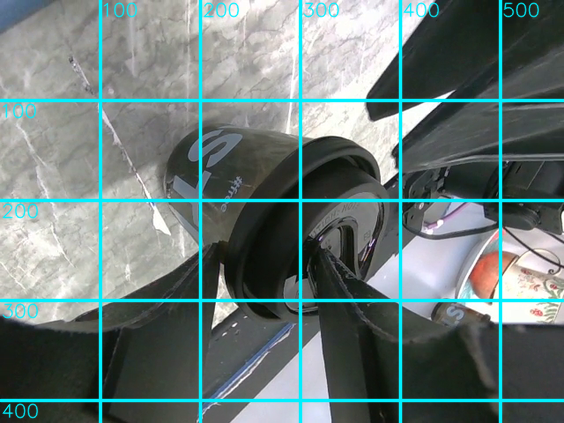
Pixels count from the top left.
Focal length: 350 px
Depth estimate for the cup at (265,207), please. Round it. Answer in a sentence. The distance between the camera and the cup at (265,207) comes out to 0.12 m.
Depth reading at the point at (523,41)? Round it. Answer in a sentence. Along the camera's viewing axis, the point at (523,41) is 0.10 m out.
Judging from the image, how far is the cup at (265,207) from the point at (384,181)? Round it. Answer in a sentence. The cup at (265,207) and the point at (384,181) are 0.28 m apart.
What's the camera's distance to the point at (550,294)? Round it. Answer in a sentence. Relative to the camera, the point at (550,294) sits at a depth of 0.68 m.
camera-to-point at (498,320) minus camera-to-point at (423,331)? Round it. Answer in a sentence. Subtracting the depth of the point at (423,331) from that of the point at (498,320) gives 0.69 m.
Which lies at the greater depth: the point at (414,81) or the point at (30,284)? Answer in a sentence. Out of the point at (414,81) and the point at (30,284), the one further from the camera is the point at (30,284).
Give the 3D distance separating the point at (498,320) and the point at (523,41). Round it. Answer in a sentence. A string stretched from the point at (498,320) to the point at (523,41) would measure 0.82 m.
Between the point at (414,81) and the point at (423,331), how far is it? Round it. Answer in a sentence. The distance separating the point at (423,331) and the point at (414,81) is roughly 0.12 m.
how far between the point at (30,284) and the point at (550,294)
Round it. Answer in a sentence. The distance separating the point at (30,284) and the point at (550,294) is roughly 0.84 m.
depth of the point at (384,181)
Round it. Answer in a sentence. The point at (384,181) has a depth from the camera of 0.38 m.
